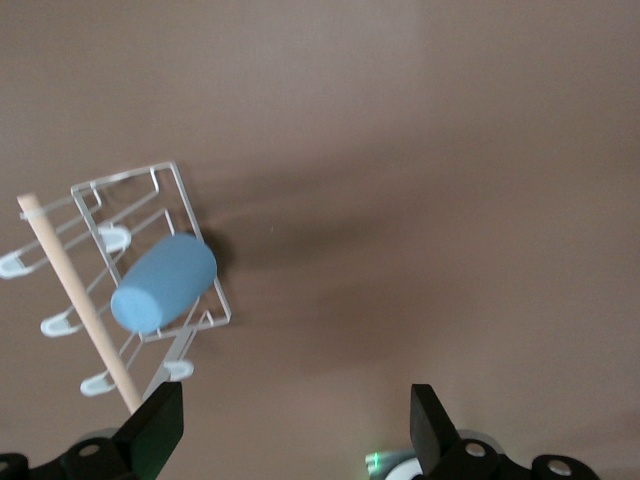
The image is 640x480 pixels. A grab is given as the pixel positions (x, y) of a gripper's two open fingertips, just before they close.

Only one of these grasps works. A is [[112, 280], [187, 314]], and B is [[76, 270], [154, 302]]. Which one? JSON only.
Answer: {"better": "A", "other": "finger_hits_object"}

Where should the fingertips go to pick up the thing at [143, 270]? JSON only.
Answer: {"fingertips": [[118, 268], [183, 325]]}

